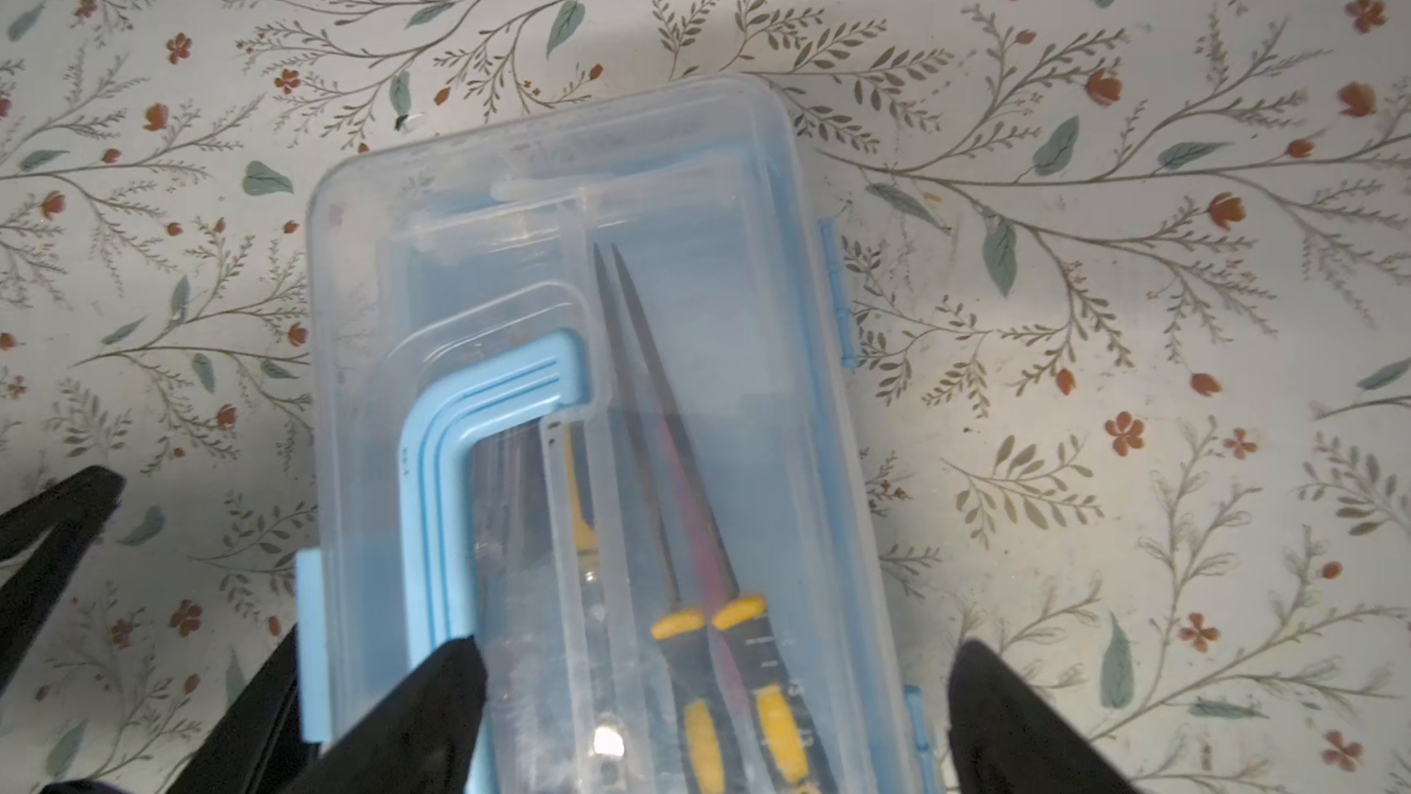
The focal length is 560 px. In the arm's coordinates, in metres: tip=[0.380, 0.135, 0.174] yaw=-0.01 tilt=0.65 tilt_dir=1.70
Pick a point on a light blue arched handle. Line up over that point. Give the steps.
Light blue arched handle: pixel (497, 395)
Where the gripper would land: (746, 540)
Offset right in the picture ~ -0.058 m
Offset up in the picture ~ 0.049 m
Picture right, in the arm's axes = (cos(yaw), sin(yaw)) = (cos(-0.01), sin(-0.01)) = (1.000, -0.010)
Picture up, in the arm's axes = (-sin(yaw), cos(yaw)) = (0.010, 1.000)
Move = offset right * picture right + offset up * picture up = -0.058 * (1.000, -0.010) + 0.049 * (0.010, 1.000) = (-0.058, 0.050) m
Goal = tip + move = (0.380, 0.135) + (-0.058, 0.050) = (0.322, 0.185) m
Distance to move = sqrt((-0.058)**2 + 0.050**2) = 0.077 m
Already lined up (within 0.02 m)? 0.077 >= 0.02, so no
